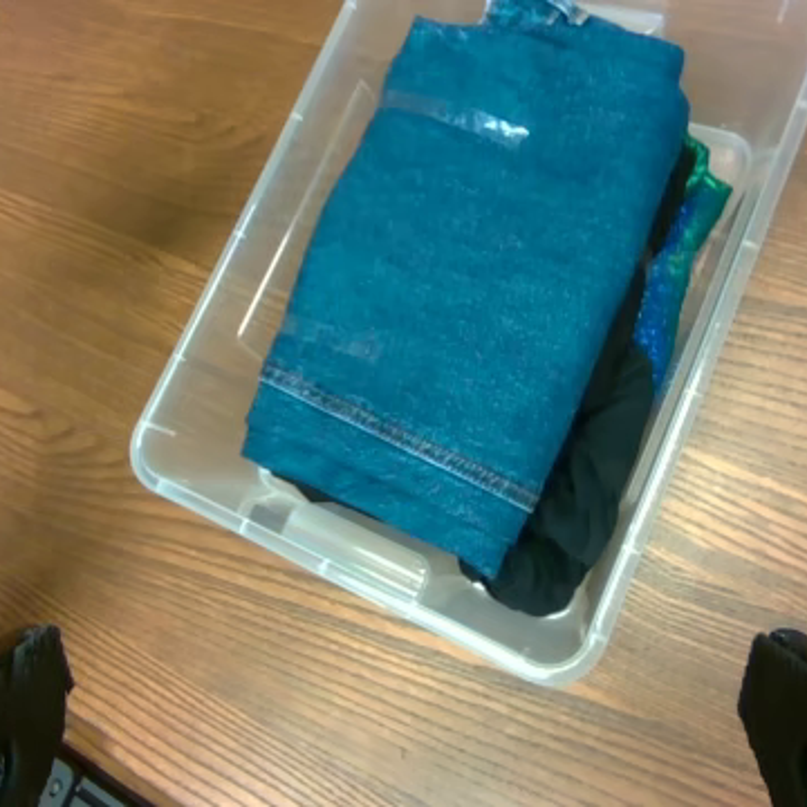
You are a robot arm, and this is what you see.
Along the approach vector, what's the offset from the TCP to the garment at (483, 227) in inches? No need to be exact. 13 inches
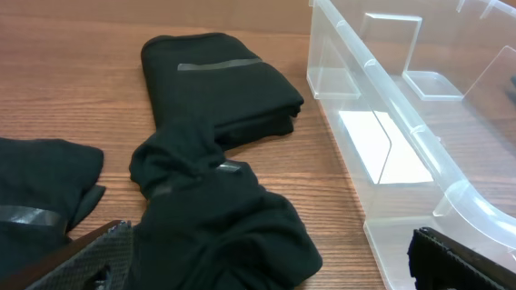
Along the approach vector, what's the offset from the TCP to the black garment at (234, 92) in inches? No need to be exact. 10 inches
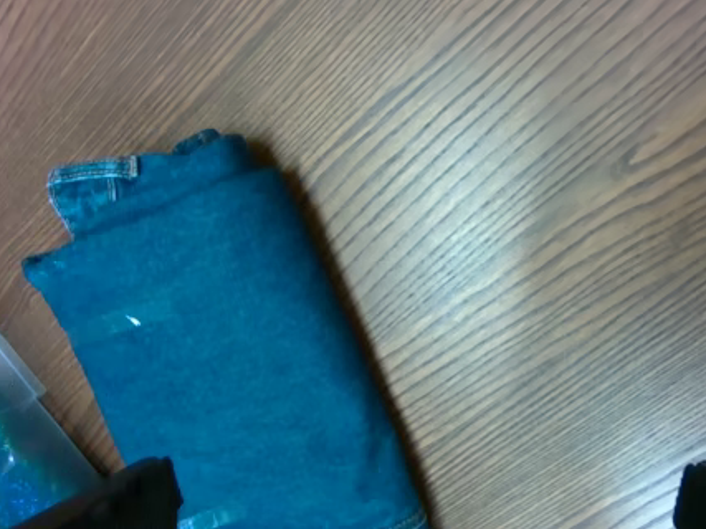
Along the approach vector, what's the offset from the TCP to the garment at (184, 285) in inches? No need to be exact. 8 inches
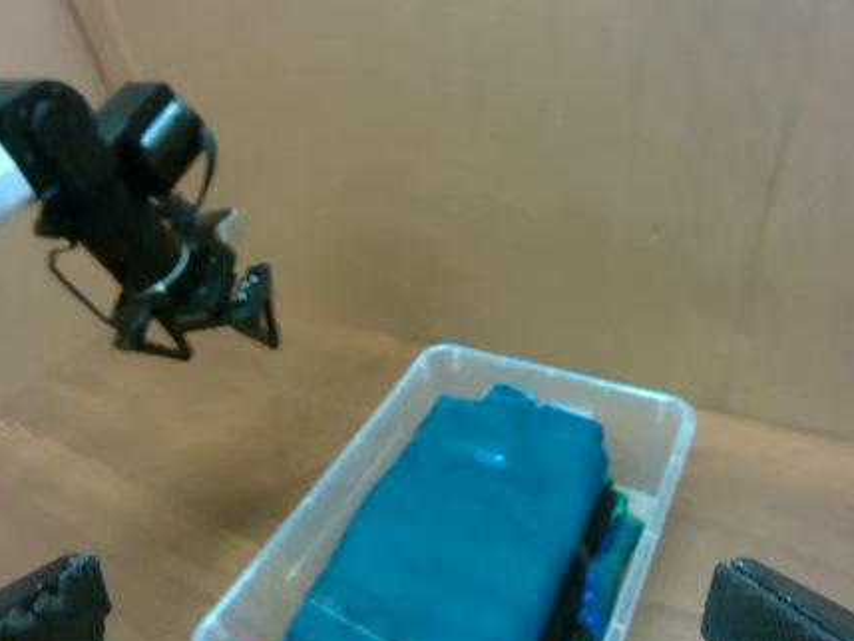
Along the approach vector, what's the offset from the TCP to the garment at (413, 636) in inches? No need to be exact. 10 inches
